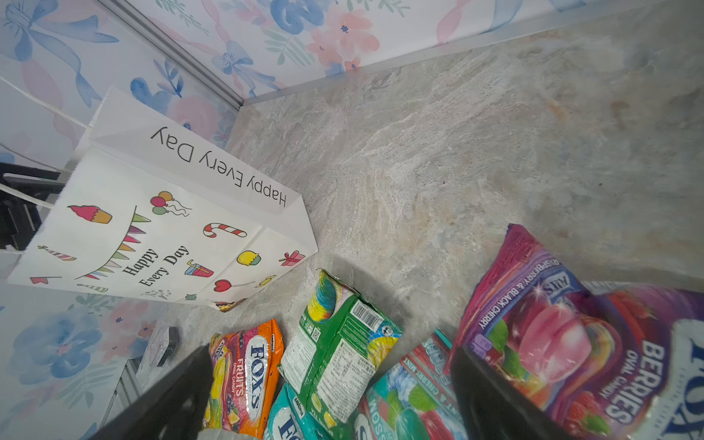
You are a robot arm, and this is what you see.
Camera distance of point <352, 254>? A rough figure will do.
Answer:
34 centimetres or so.
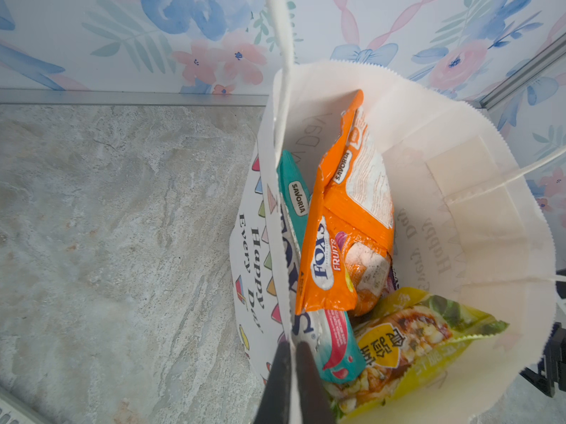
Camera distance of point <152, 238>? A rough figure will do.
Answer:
33 centimetres or so.
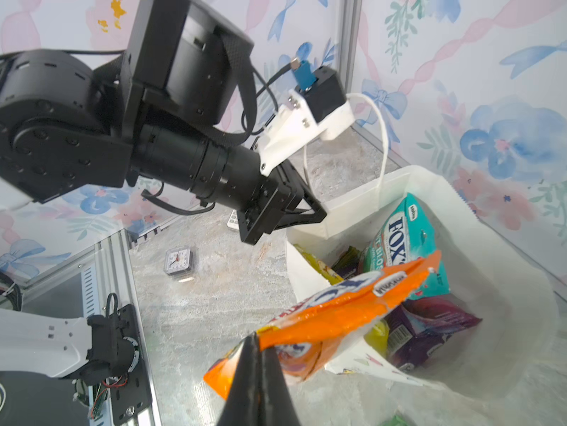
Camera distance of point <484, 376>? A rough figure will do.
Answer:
23 centimetres or so.
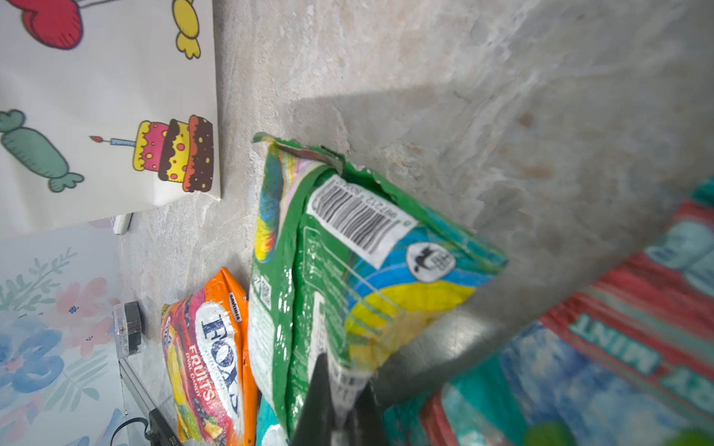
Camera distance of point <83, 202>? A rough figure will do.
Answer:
14 centimetres or so.
